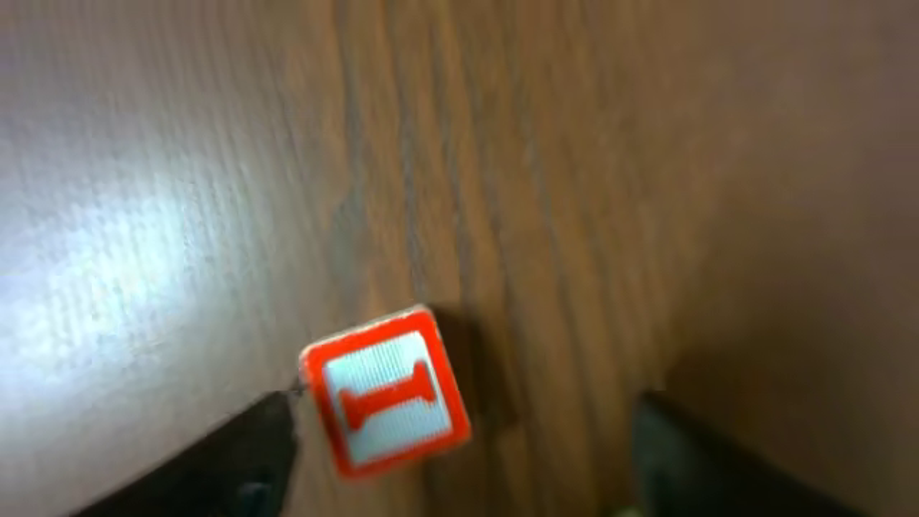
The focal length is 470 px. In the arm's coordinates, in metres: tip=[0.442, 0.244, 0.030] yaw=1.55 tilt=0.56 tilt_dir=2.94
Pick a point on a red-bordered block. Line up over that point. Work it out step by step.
Red-bordered block: pixel (378, 374)
Going straight down, the gripper lands at: (452, 423)
Gap right in the picture ~ -0.015 m
Gap up in the picture ~ 0.011 m
Picture right, in the arm's axes = (cos(yaw), sin(yaw)) = (cos(1.55), sin(1.55)) = (0.021, 1.000)
Picture up, in the arm's axes = (-sin(yaw), cos(yaw)) = (-1.000, 0.021)
Move = gap right * picture right + gap up * picture up = -0.015 * (0.021, 1.000) + 0.011 * (-1.000, 0.021) = (-0.011, -0.015) m
New position = tip + move = (0.442, 0.244) + (-0.011, -0.015) = (0.431, 0.229) m
Distance to move = sqrt((-0.011)**2 + (-0.015)**2) = 0.019 m
Lined up before moving (within 0.02 m)? 0.019 < 0.02, so yes
